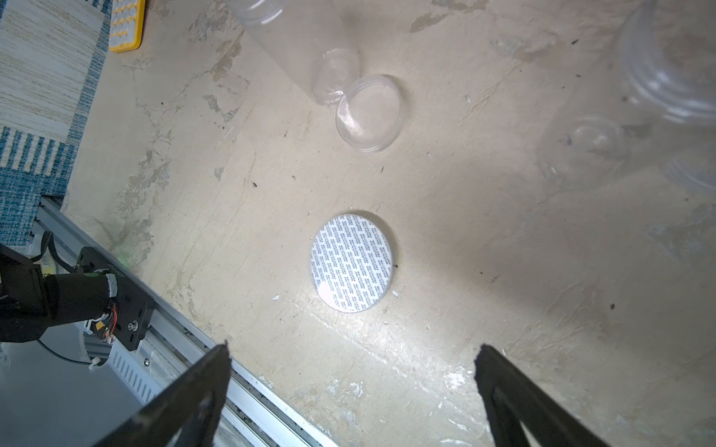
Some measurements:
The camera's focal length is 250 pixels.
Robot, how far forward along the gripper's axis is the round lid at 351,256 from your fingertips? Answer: 13.4cm.
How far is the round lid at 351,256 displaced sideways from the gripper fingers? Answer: Left by 0.4cm.
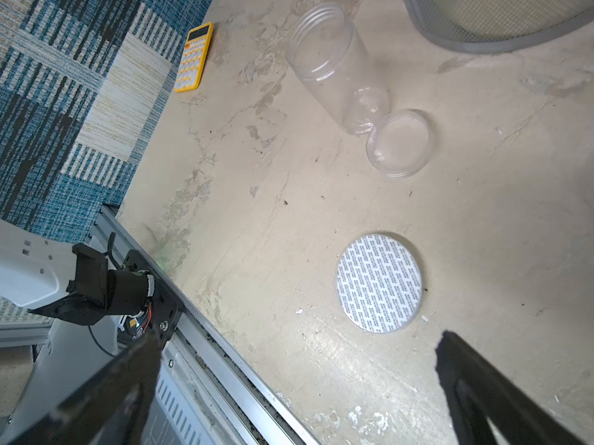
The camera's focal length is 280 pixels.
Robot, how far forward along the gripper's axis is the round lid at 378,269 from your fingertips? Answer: 15.4cm.
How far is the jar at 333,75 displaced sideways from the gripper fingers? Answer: Right by 2.7cm.
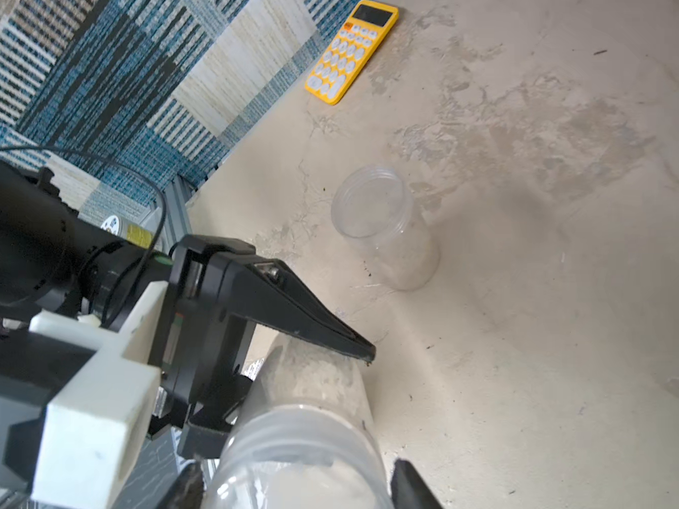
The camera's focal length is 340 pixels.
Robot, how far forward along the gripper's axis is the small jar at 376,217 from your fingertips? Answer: 20.2cm.
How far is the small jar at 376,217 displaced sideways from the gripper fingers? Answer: Right by 6.2cm.
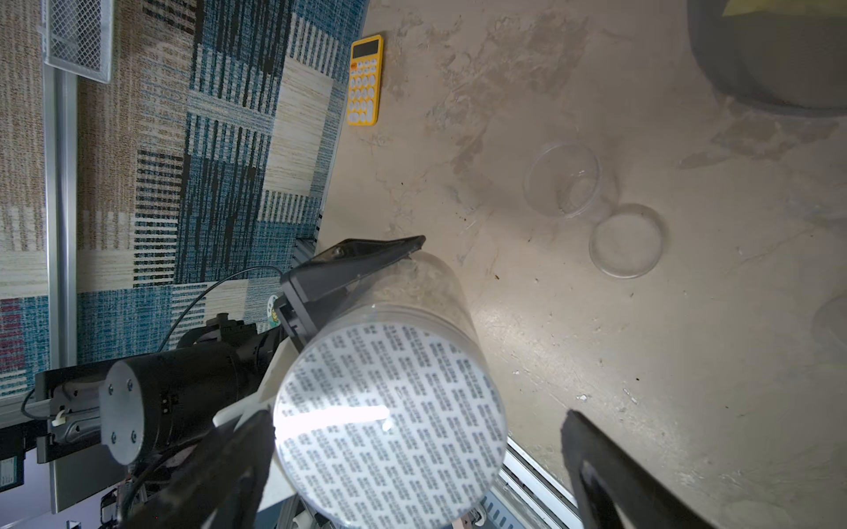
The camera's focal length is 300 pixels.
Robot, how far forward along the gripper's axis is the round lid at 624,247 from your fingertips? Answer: 23.6cm.
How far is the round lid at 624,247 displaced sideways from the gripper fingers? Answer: Right by 22.2cm.
